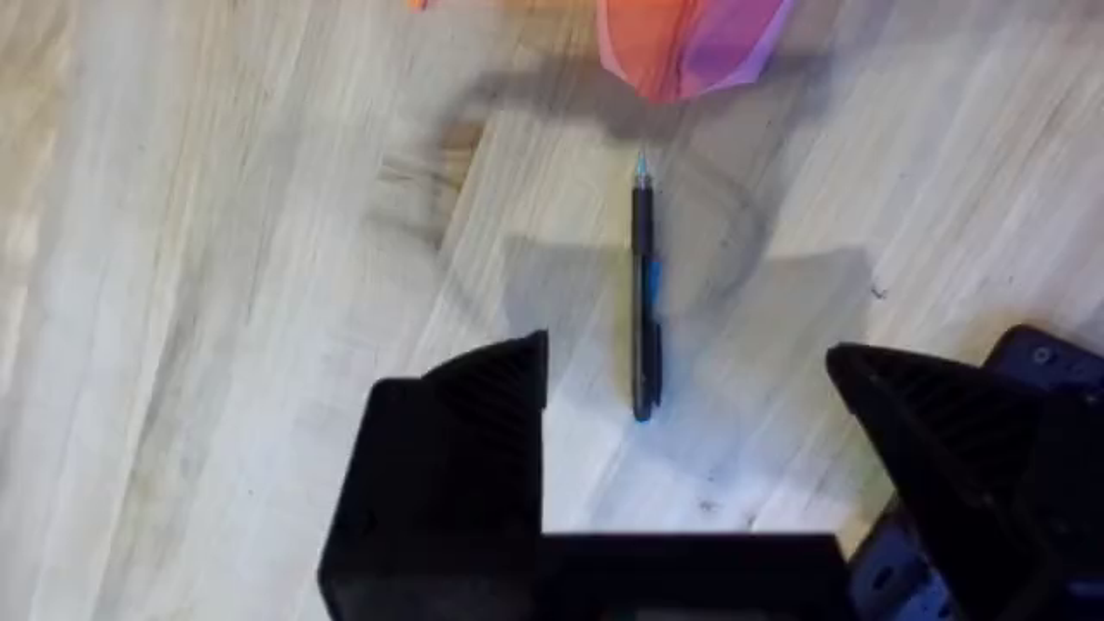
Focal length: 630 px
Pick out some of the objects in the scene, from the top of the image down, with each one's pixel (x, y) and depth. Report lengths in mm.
- orange and purple object: [668, 50], 251 mm
- black pen: [646, 349], 341 mm

